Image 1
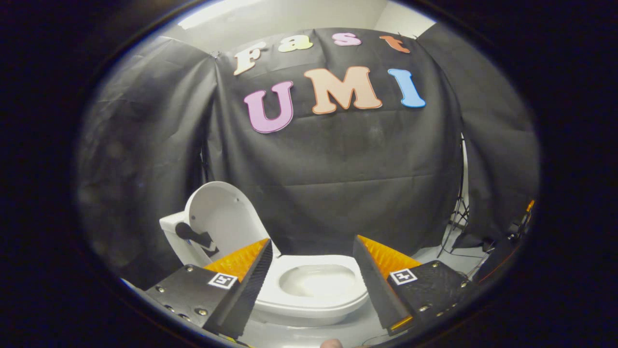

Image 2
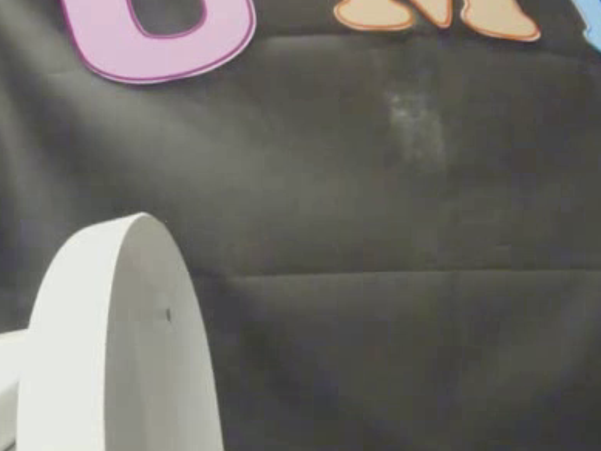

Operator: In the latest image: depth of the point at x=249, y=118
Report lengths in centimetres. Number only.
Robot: 21.9
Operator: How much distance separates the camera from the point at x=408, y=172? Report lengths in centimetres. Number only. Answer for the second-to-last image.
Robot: 61.6
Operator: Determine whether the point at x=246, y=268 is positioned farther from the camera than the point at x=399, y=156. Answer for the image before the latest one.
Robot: No
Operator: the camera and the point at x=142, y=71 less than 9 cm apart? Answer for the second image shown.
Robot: No
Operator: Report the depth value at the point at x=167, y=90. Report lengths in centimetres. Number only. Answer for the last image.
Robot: 21.9
